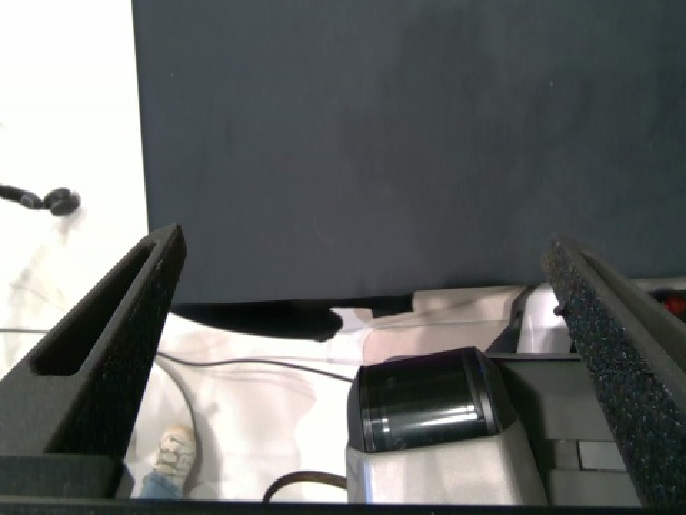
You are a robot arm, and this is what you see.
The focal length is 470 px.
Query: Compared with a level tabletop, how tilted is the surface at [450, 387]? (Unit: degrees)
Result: 28
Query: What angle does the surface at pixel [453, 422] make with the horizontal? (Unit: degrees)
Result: 5
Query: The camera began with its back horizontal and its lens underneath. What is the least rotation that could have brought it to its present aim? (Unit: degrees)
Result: 15
